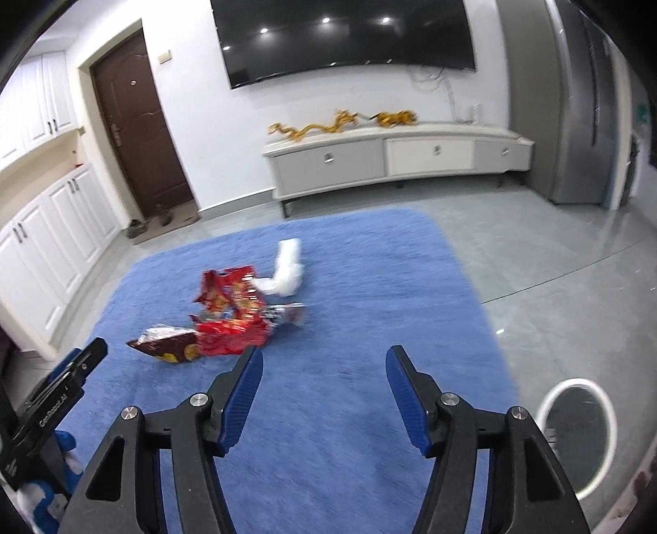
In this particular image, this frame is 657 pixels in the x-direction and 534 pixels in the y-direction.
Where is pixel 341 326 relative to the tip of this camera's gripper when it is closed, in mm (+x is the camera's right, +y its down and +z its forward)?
(15, 2, 106)

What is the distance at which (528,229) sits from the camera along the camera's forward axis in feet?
3.30

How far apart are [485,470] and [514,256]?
3.618 feet

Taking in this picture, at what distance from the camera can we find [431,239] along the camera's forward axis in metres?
0.30

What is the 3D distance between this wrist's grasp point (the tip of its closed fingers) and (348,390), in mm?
77

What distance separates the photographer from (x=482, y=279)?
83.9cm

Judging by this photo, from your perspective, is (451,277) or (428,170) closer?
(451,277)

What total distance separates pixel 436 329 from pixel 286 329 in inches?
5.63

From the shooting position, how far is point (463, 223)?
1.11 metres

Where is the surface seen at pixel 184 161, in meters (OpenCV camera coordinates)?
(-0.912, -0.814, 1.321)

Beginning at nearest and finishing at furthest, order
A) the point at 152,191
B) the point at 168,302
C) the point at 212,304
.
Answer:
the point at 212,304 → the point at 168,302 → the point at 152,191

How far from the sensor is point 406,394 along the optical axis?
0.283ft

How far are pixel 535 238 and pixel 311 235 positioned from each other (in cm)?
127.0

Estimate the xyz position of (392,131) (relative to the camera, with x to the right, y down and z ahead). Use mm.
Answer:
(367, -832, 1141)

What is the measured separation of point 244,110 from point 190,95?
37.3 centimetres

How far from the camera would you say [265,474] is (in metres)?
0.15

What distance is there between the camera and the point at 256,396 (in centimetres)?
19.7

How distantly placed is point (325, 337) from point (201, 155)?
5.275ft

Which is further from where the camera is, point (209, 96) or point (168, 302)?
point (209, 96)

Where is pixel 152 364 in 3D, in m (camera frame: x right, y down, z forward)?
(-0.200, 0.092, 0.234)

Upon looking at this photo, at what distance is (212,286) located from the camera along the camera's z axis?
237 millimetres

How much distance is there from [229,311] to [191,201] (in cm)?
225.5

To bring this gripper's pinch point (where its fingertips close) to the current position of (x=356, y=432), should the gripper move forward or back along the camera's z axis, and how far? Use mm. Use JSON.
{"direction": "forward", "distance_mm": 34}

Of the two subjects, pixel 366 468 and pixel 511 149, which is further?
pixel 511 149

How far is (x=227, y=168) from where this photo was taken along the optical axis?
141.0 centimetres

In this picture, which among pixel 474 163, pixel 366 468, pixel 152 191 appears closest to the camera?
pixel 366 468

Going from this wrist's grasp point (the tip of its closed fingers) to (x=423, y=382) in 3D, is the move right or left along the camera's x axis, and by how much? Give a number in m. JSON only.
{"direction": "right", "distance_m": 0.036}
